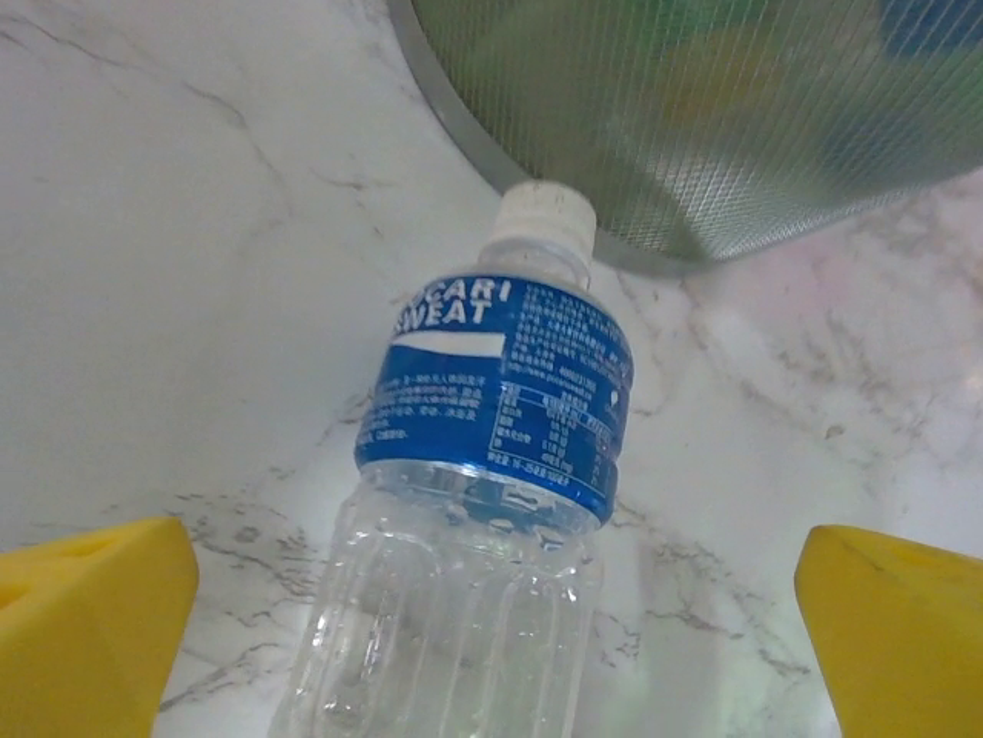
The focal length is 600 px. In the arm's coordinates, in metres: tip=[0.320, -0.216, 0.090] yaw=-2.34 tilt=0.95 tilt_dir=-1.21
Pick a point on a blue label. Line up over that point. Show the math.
Blue label: pixel (507, 372)
Spot straight below the gripper: (349, 552)
Offset right in the image ≈ 0.013 m
Offset up in the image ≈ 0.037 m
Image right, in the arm's axes = (cos(yaw), sin(yaw)) = (cos(-2.34), sin(-2.34)) = (-0.696, -0.718)
Image up, in the arm's axes = (-sin(yaw), cos(yaw)) = (0.718, -0.696)
Move = offset right × image right + offset up × image up = 0.013 × (-0.696, -0.718) + 0.037 × (0.718, -0.696) = (0.018, -0.035) m
Goal = tip + move = (0.320, -0.216) + (0.018, -0.035) = (0.338, -0.251) m
Length of the move = √(0.018² + (-0.035)²) = 0.039 m
Already lined up (within 0.02 m)? 0.039 ≥ 0.02, so no
